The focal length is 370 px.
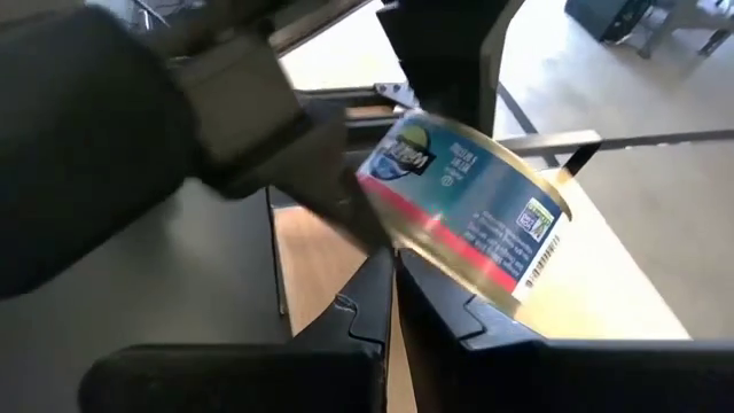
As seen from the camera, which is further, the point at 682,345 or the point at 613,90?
the point at 613,90

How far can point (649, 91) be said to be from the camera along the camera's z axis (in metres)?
2.259

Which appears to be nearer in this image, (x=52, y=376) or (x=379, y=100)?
(x=52, y=376)

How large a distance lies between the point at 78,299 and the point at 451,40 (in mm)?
341

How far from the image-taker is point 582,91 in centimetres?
215.0

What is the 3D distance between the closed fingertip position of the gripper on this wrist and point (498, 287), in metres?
0.032

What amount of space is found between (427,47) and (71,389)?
12.80 inches

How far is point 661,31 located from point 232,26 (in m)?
3.325

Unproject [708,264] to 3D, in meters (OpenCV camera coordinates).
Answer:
(1.397, 0.235, 1.506)

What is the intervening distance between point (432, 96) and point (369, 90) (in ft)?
1.192

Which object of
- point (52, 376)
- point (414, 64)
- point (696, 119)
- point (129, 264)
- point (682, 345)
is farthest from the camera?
point (696, 119)

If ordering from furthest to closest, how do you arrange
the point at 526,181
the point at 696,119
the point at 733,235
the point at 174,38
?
the point at 696,119, the point at 733,235, the point at 526,181, the point at 174,38

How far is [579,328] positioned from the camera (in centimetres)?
18.6

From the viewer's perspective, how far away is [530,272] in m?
0.120

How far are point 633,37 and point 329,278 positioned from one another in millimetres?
3344

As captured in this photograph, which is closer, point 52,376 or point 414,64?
point 414,64

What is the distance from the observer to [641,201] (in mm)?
1673

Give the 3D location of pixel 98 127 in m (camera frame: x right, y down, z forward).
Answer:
(-0.039, -0.011, 0.053)

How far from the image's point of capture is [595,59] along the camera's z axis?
239.1cm

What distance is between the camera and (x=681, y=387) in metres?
0.035

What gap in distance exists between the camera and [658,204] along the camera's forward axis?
1.674 metres

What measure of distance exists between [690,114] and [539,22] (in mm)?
1107

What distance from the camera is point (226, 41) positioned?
0.077m

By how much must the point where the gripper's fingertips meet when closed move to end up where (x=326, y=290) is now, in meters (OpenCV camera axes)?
(-0.030, 0.021, 0.069)

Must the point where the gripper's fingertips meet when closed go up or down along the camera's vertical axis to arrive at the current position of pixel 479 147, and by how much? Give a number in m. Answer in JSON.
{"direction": "up", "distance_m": 0.038}

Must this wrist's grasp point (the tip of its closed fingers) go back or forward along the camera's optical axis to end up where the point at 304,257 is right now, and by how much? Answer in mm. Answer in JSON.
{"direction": "forward", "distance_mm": 77}

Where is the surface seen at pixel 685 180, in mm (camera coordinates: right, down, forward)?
(1564, -129, 1805)
